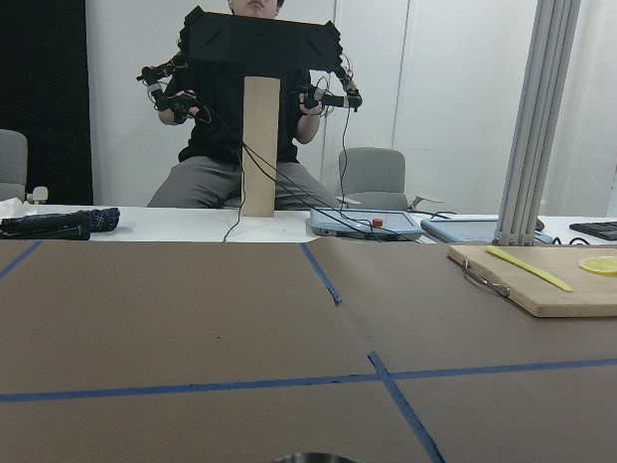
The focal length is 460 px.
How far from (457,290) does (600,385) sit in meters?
0.225

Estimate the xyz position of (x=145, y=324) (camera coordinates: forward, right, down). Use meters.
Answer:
(0.474, -0.167, 0.095)

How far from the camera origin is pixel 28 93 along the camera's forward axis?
2.144 metres

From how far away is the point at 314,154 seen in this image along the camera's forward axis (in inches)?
105.79

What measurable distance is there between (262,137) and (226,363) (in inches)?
38.92

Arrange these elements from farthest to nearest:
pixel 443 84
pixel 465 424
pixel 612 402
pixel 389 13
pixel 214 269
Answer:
pixel 443 84, pixel 389 13, pixel 214 269, pixel 612 402, pixel 465 424

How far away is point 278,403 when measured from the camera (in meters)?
0.362

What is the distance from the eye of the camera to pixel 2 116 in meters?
2.140

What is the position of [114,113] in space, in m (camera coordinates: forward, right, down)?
(2.391, -0.999, -0.607)

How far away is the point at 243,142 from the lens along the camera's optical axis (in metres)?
1.318

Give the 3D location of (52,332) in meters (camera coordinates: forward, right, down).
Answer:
(0.446, -0.247, 0.097)

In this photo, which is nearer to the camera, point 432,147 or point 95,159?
point 95,159

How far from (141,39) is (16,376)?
2313mm

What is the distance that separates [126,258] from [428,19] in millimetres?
2510

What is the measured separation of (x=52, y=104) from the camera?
2.181 m

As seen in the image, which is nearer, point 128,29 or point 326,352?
point 326,352

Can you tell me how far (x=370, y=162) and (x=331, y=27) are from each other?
1325 mm

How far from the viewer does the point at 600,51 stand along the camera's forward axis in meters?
2.424

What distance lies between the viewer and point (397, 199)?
260.6 centimetres

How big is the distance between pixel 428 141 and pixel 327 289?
2.424 metres

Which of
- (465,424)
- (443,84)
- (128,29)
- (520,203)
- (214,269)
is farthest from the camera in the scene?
(443,84)

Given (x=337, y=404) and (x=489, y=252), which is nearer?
(x=337, y=404)

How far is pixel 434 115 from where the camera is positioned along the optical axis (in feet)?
9.161
